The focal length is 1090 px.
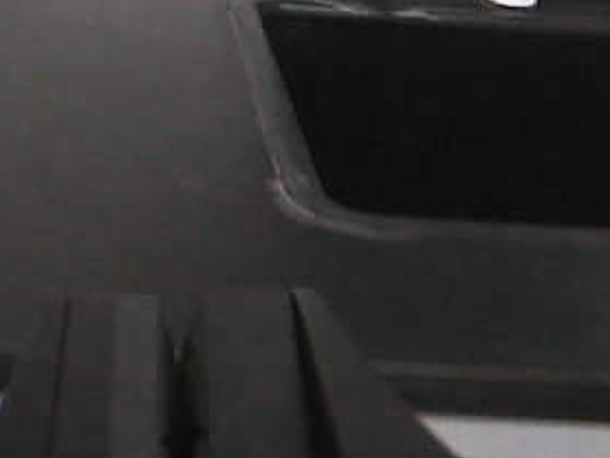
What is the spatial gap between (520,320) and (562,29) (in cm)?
51.8

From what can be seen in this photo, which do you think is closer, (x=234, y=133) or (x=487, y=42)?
(x=234, y=133)

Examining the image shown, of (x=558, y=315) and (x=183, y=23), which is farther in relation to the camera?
(x=183, y=23)

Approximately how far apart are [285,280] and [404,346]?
0.065 m

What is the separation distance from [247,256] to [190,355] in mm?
423

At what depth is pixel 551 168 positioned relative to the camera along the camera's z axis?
103.2 cm

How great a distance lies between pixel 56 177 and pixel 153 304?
0.480m

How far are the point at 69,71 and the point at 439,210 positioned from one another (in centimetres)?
42.7

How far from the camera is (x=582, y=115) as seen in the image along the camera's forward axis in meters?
1.010

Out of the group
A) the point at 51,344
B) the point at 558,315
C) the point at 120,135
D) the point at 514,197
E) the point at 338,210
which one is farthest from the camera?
the point at 514,197

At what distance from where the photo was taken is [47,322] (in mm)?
113

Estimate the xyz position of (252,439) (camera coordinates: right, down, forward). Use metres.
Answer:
(-0.005, 0.018, 0.100)

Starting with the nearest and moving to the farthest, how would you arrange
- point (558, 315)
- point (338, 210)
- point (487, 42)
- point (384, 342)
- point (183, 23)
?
point (384, 342) < point (558, 315) < point (338, 210) < point (183, 23) < point (487, 42)

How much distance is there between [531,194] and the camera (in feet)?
3.420

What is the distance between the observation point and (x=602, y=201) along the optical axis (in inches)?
41.46

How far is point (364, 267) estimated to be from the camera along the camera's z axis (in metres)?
0.541

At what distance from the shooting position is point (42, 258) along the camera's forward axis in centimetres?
50.7

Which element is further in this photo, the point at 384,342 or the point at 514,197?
the point at 514,197

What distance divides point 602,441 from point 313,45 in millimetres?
505

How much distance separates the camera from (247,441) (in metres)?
0.099

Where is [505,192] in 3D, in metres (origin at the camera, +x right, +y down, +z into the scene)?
(0.182, -0.035, 1.038)

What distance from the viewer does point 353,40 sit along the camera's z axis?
0.949 metres

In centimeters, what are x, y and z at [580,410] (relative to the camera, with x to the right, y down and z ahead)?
(11.4, 7.5, 49.6)
